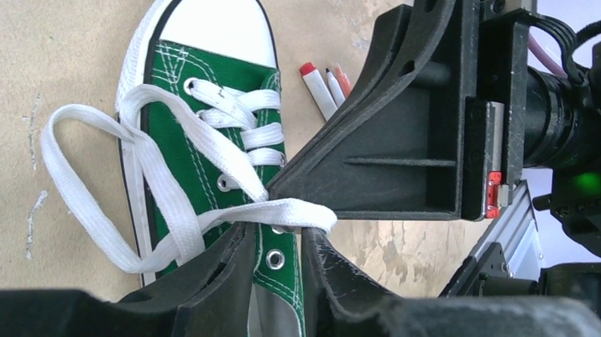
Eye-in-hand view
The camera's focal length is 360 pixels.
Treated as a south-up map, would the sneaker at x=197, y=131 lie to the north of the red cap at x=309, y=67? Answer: yes
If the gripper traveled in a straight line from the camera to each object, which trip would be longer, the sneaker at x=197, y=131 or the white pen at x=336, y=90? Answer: the white pen
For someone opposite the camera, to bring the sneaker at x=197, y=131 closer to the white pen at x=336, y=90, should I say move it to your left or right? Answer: left
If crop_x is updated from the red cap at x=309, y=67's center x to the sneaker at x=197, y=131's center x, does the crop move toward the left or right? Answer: left
